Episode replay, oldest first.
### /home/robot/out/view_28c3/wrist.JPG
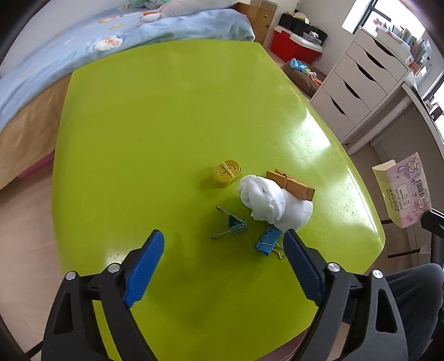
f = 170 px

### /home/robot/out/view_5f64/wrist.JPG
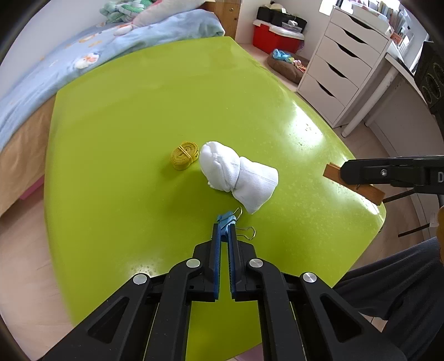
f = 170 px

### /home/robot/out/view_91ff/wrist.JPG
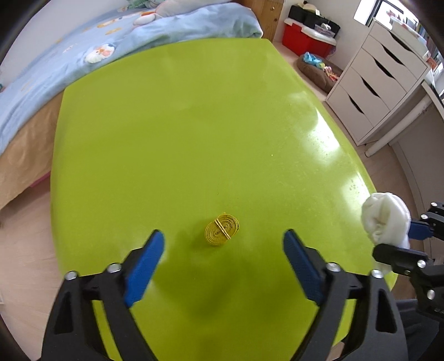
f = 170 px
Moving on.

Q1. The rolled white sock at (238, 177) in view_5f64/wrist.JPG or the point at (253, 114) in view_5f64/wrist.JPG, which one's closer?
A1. rolled white sock at (238, 177) in view_5f64/wrist.JPG

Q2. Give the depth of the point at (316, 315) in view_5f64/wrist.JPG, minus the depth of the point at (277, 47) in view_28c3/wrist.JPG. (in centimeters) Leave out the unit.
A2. -110.8

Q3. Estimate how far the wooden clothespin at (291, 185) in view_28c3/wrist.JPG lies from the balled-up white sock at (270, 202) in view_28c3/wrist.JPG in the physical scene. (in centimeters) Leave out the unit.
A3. 3.3

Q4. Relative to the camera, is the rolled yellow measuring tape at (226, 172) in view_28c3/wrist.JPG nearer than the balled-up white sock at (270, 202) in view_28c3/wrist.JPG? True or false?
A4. false

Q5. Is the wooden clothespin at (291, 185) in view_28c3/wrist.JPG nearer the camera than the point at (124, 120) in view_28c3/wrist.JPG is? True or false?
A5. true

